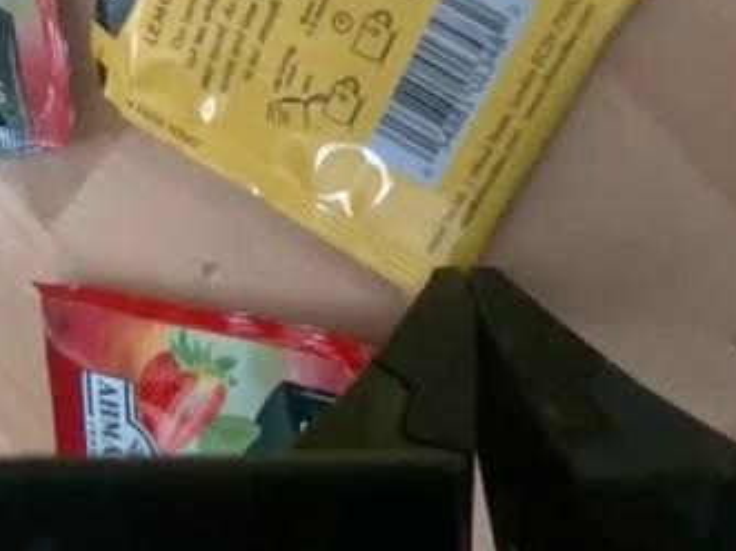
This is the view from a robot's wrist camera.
<question>How far must the arm move sideways so the gripper is aligned with the red sachet at x=196, y=389?</question>
<answer>48 millimeters to the left</answer>
<question>How far must the arm move sideways so the gripper is aligned with the face-down yellow sachet at x=405, y=254?</question>
<answer>10 millimeters to the left</answer>
<question>In gripper-forward terms, how far away is the red sachet at x=196, y=389 from the tips?</question>
<answer>12 millimeters</answer>
<question>wrist cam: the face-down yellow sachet at x=405, y=254 above or below the jaws' center line, how far</question>
<answer>7 millimeters up</answer>
